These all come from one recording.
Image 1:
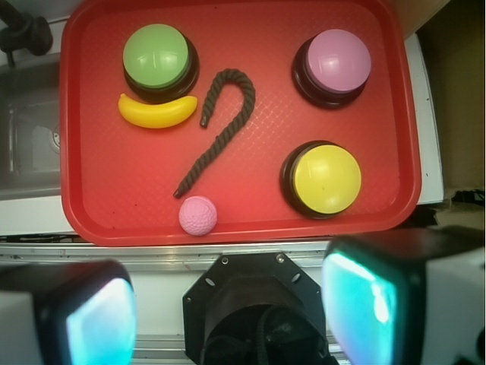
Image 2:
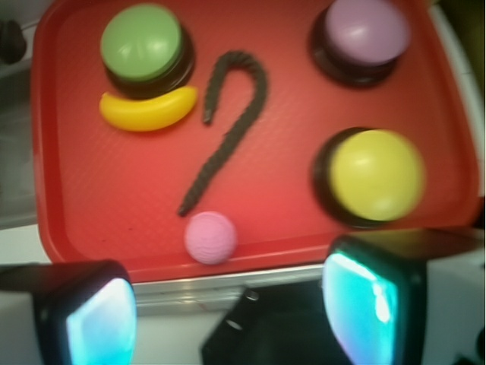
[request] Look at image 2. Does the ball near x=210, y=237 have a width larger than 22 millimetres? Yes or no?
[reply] yes
